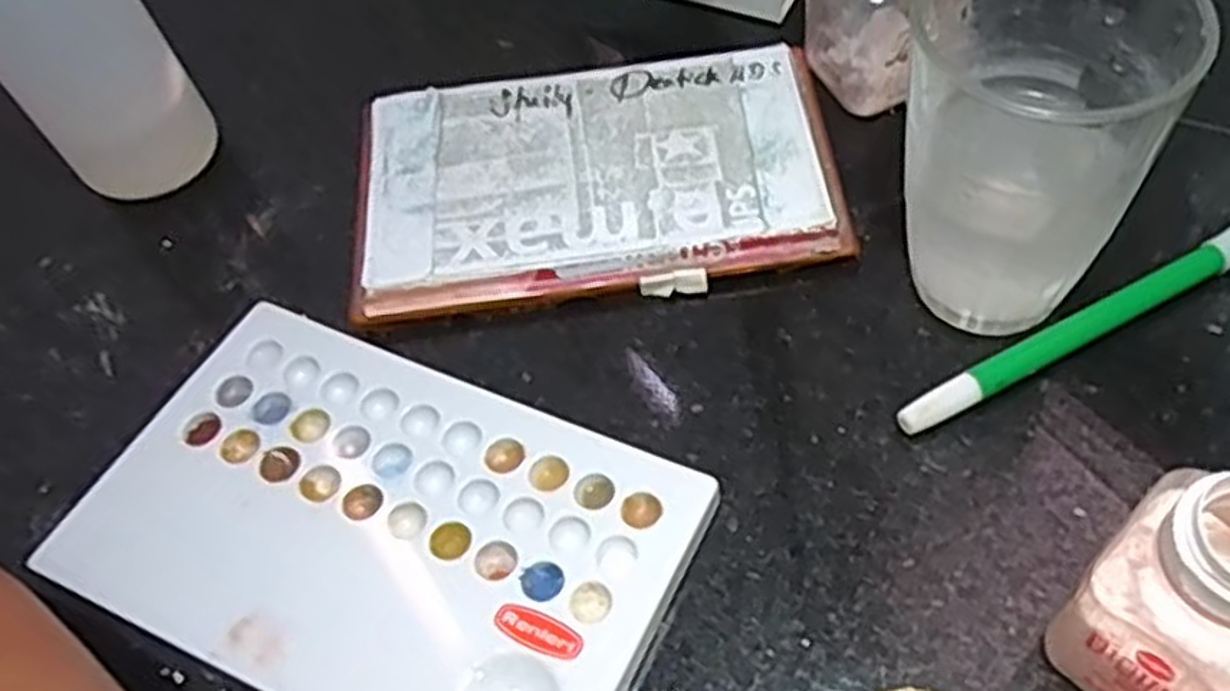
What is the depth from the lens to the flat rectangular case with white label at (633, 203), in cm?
32.0
